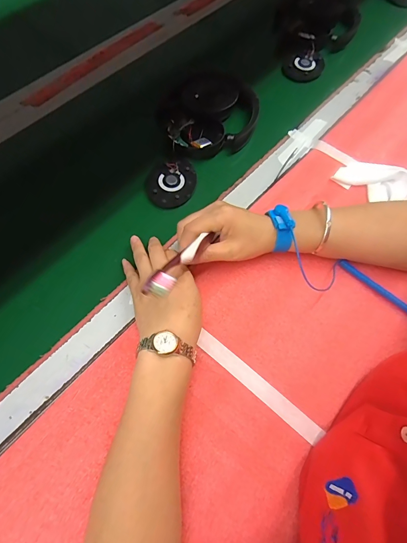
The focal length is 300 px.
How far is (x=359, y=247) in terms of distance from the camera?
0.38 metres

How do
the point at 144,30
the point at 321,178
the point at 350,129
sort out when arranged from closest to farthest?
the point at 321,178
the point at 350,129
the point at 144,30

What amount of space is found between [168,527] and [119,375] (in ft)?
0.47

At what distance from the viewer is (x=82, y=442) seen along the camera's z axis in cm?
28.6

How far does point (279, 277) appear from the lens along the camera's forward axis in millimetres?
385

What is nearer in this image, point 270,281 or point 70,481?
point 70,481

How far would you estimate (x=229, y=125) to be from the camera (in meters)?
0.53

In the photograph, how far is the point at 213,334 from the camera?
0.34 metres

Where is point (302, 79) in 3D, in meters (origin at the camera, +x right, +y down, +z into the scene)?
(0.172, -0.333, 0.566)

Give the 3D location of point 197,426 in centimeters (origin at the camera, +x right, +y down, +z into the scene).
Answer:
(-0.6, 15.9, 30.2)

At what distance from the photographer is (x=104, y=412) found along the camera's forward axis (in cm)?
30.0

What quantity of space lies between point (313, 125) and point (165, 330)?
427 mm

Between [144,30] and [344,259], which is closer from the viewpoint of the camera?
[344,259]

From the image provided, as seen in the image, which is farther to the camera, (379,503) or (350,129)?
(350,129)

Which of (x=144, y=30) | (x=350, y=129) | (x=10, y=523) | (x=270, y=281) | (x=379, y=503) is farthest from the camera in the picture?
(x=144, y=30)

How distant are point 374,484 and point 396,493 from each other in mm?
15

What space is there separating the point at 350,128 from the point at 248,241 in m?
0.32

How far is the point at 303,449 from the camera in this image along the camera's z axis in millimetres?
300

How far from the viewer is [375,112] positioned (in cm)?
53.3

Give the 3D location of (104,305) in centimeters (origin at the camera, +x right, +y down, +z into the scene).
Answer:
(-12.0, 4.2, 36.0)

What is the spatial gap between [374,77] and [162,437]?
0.68m

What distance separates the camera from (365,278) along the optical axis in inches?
15.05

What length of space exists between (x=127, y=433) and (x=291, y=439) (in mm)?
167
